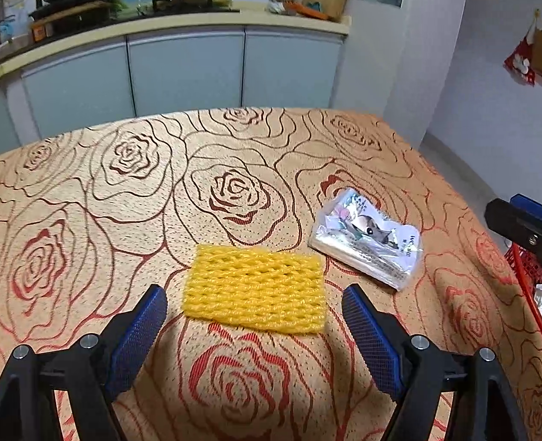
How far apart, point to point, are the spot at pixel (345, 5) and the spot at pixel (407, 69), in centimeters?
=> 35.1cm or so.
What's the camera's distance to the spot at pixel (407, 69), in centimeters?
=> Estimated at 66.2cm.
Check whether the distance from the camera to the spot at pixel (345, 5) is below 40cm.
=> No
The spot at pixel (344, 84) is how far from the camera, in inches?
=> Estimated at 34.9in.
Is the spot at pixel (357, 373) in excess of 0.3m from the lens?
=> No
